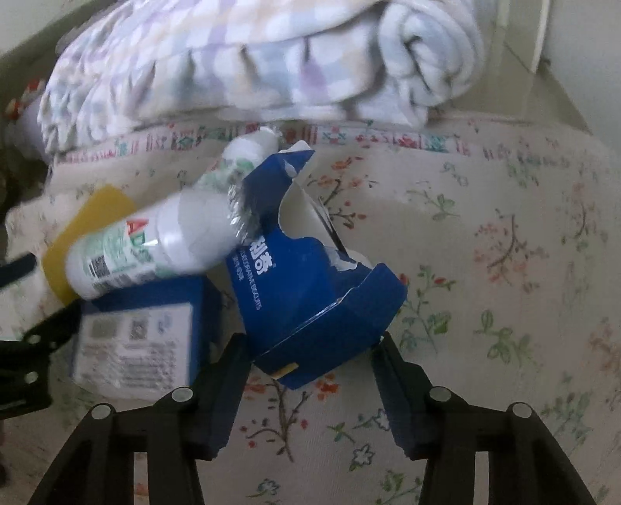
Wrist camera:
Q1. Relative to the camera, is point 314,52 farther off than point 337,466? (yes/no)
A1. Yes.

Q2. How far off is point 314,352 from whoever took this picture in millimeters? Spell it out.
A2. Ninety-eight millimetres.

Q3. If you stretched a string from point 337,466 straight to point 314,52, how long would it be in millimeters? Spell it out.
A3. Two hundred sixteen millimetres.

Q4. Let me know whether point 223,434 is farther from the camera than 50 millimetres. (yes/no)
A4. Yes.

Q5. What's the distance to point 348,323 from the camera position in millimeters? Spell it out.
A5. Ninety-three millimetres.

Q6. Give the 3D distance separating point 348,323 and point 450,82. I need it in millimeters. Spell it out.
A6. One hundred forty-four millimetres.

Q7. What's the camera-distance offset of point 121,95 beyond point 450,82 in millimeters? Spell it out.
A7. Seventy-eight millimetres.

